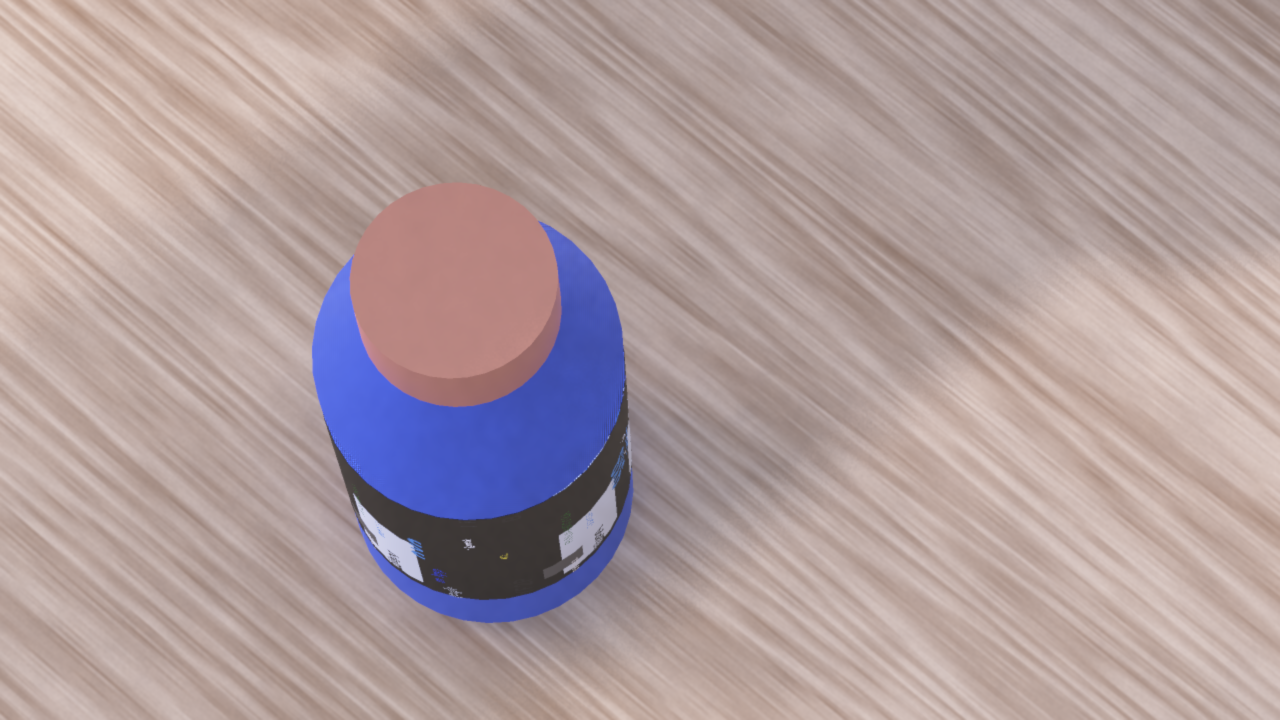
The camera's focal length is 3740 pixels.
Is the gap between the camera and the bottle at <477, 404> smaller than 30cm? (Y/N) N
Tell me the distance between the camera and the spot at pixel <1084, 61>. (in centimeters) 65.8cm
How far do you reckon the spot at pixel <534, 456> is from the bottle at <477, 404> in centimeters? 1.6cm
Calculate the distance from the spot at pixel <1278, 651> to the spot at pixel <795, 653>. (in centimeters) 8.0cm
Report the depth value at the spot at pixel <560, 409>. (in centimeters) 55.5cm
I want to know how far the spot at pixel <348, 369> is from the camera. (in centimeters) 55.6cm
